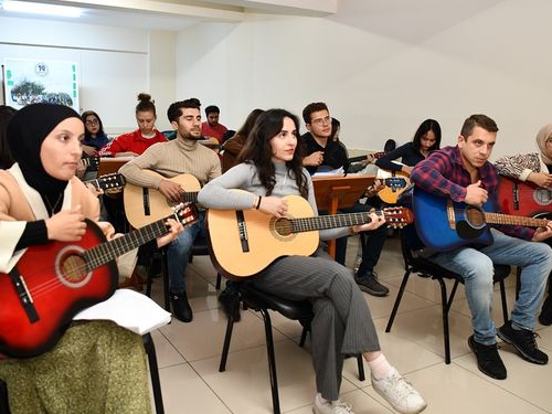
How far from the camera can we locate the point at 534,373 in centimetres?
249

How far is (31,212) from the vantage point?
4.72 ft

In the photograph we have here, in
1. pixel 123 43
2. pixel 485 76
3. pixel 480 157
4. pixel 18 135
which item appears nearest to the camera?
pixel 18 135

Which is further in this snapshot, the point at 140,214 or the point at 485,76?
the point at 485,76

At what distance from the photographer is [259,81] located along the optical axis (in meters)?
7.11

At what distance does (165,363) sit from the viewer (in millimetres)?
2372

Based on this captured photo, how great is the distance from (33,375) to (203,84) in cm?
785

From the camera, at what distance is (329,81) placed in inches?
231

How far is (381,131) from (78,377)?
438 centimetres

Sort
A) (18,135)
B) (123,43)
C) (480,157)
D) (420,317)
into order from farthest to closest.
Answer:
(123,43) > (420,317) > (480,157) > (18,135)

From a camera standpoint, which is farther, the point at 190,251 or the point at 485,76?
the point at 485,76

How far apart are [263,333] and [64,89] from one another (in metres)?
7.85

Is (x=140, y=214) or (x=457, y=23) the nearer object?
(x=140, y=214)

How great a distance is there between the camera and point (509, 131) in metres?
4.09

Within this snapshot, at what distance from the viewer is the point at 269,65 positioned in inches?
270

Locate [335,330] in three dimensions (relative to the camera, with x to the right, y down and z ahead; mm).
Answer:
(231, 484, 1918)

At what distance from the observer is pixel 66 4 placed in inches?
223

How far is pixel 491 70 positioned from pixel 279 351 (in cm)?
308

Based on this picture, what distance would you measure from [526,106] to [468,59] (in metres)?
0.70

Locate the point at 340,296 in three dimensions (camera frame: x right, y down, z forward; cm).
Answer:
(25, 35, 190)

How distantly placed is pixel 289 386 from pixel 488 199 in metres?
1.49

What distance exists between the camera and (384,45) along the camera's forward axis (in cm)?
512

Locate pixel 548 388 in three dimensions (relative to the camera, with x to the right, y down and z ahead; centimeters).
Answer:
(130, 86, 235)
